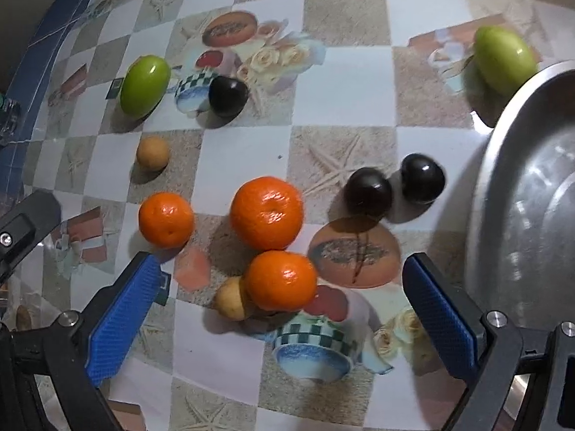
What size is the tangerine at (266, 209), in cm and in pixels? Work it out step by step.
Physical size ≈ 3.9 cm
Edges: (266, 176), (266, 250)
Size in pixels = 250 - 176 = 74 px
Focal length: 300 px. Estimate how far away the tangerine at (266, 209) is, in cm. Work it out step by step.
Depth = focal length · physical size / size in pixels = 300 · 3.9 / 74 = 15.8 cm
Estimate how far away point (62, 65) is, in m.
0.338
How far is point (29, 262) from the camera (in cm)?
26.1
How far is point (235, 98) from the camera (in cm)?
19.9
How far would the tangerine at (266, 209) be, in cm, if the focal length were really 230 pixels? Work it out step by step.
Depth = focal length · physical size / size in pixels = 230 · 3.9 / 74 = 12.1 cm
